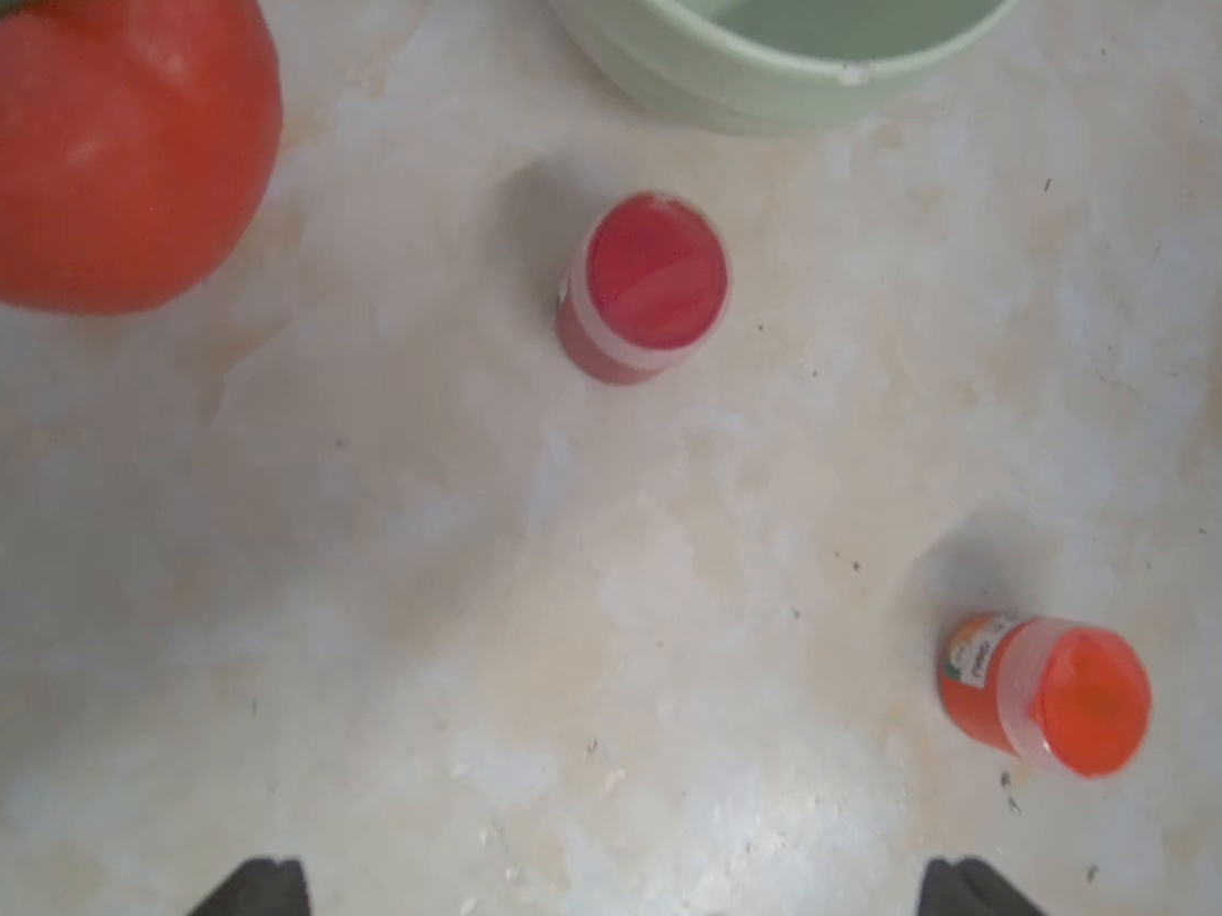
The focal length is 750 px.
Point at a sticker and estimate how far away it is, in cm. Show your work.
Position in the image: (970, 656)
Endpoints: (957, 680), (1004, 613)
Size in pixels = √((1004 - 957)² + (680 - 613)²) = 82 px
True size ≈ 2.0 cm
Distance from the camera = focal length · true size / size in pixels = 750 · 2.0 / 82 = 18.3 cm
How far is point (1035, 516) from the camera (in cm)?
20.4
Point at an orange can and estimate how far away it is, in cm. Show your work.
Position in the image: (1044, 684)
Endpoints: (1025, 759), (1065, 620)
Size in pixels = √((1065 - 1025)² + (759 - 620)²) = 145 px
True size ≈ 3.1 cm
Distance from the camera = focal length · true size / size in pixels = 750 · 3.1 / 145 = 16.0 cm
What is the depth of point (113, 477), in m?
0.15
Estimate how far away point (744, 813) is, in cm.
18.0
